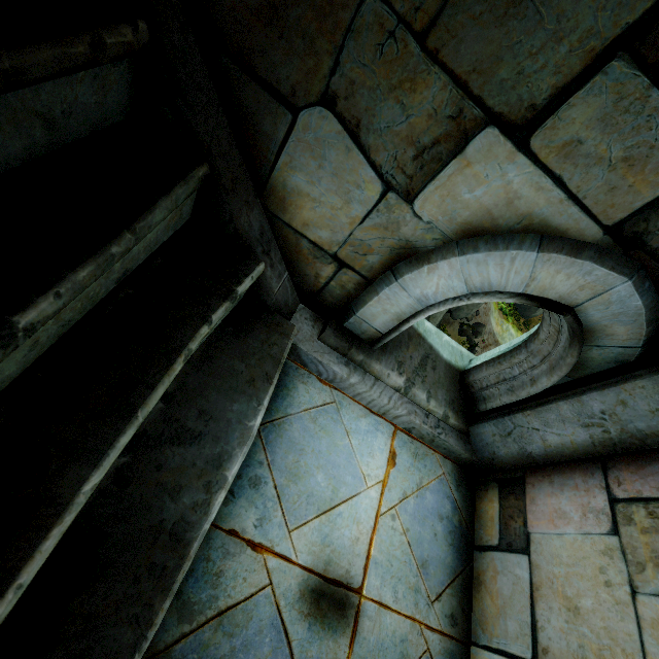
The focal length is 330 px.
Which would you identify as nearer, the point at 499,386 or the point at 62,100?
the point at 62,100

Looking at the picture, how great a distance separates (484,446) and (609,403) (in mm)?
741

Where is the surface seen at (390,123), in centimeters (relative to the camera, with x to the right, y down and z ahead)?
(22, -75, 120)

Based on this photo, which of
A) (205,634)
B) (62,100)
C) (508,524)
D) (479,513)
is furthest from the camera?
(479,513)

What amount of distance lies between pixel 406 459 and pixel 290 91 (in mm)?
1967

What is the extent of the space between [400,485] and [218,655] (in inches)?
44.1

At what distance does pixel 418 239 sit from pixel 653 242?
84 cm

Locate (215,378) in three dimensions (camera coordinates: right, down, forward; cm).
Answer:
(-48, 21, 140)

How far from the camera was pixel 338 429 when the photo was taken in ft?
6.18

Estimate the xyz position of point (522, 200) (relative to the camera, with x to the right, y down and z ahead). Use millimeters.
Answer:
(731, -489, 1247)

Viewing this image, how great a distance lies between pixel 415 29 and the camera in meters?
1.00

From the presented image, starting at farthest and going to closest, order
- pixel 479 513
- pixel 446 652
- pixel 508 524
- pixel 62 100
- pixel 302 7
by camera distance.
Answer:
pixel 479 513 > pixel 508 524 > pixel 446 652 > pixel 302 7 > pixel 62 100

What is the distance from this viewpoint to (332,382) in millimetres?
1986

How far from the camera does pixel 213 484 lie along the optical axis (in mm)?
1215

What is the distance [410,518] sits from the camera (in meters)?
1.86

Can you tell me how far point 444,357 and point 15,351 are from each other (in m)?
2.23

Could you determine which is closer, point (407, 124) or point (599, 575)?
point (407, 124)

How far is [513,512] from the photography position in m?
1.91

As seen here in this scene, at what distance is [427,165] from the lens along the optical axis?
1.26 m

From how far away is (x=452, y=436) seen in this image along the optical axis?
211 cm

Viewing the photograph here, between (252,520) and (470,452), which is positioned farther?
(470,452)

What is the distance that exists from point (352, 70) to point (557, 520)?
7.33 ft

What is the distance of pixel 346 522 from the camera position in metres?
1.67
